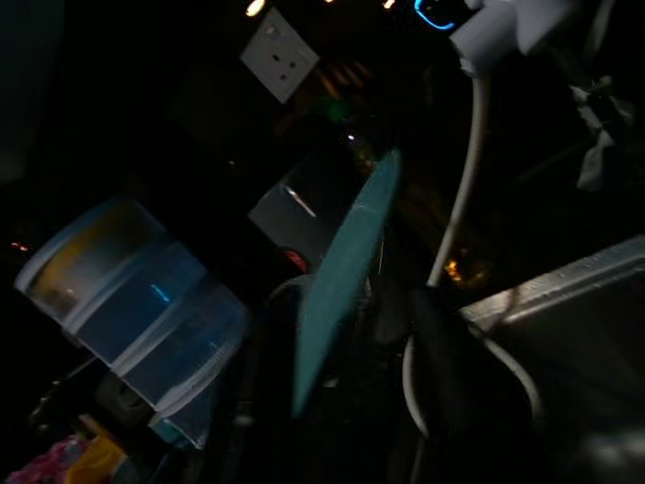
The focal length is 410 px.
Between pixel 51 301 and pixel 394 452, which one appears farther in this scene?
pixel 51 301

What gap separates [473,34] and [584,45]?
0.683 feet

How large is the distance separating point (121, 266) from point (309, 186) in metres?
0.384

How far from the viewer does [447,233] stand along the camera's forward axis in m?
0.391

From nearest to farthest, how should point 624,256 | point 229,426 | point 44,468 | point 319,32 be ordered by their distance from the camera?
point 229,426 → point 624,256 → point 319,32 → point 44,468

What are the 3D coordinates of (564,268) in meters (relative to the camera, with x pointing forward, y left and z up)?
(0.400, -0.238, -0.034)

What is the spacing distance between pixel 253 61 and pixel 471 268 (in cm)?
38.2

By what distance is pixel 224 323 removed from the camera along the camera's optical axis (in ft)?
2.251

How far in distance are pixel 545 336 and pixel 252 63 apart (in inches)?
18.85

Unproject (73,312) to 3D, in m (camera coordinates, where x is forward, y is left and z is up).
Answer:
(0.642, 0.406, -0.124)

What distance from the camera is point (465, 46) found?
21.7cm

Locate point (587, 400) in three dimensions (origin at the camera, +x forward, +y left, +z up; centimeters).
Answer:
(43.0, -28.0, -17.8)

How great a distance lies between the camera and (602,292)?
1.235 feet

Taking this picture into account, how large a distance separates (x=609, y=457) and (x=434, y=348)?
1.615ft

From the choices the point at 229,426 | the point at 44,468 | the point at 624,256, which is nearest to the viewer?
the point at 229,426

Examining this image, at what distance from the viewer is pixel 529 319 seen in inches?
16.52

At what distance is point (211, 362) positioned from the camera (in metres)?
0.629

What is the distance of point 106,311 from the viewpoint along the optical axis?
2.112 ft

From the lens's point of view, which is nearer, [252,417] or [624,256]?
[252,417]

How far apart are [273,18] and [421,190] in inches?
10.95

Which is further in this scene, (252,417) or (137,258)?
(137,258)

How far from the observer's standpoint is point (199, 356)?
0.667 meters

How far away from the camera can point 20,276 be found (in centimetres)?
65.7
